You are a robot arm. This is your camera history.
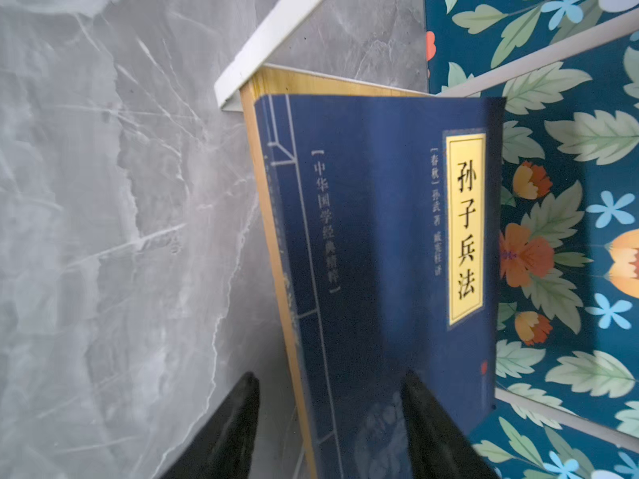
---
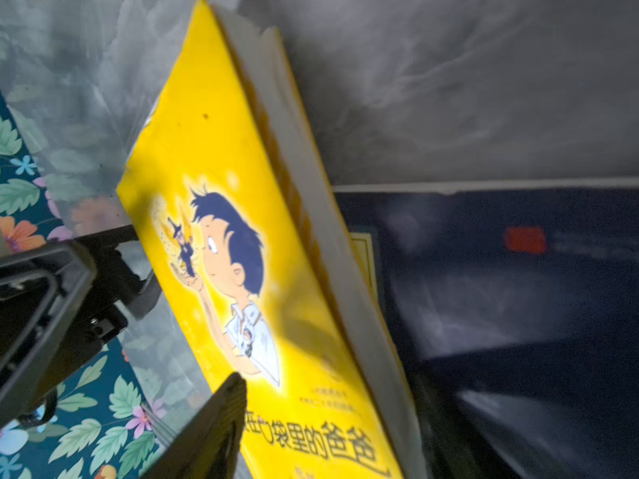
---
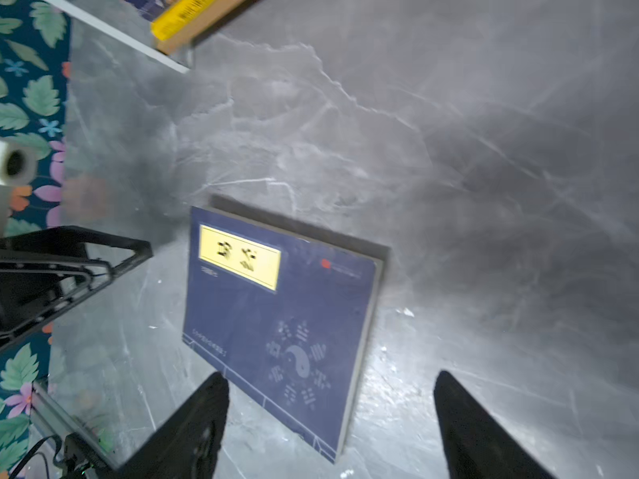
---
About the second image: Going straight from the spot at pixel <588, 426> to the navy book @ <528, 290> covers 1.4 in.
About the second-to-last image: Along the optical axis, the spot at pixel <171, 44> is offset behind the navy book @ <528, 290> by 2.2 in.
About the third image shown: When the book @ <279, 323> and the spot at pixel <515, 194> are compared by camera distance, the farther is the book @ <279, 323>.
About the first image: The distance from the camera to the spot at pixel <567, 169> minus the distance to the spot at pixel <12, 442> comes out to 6.0 in.
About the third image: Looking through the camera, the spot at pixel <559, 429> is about 5.0 in away.
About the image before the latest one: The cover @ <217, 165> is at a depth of 3.2 in.
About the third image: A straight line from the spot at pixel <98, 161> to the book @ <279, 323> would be 16.7 in long.
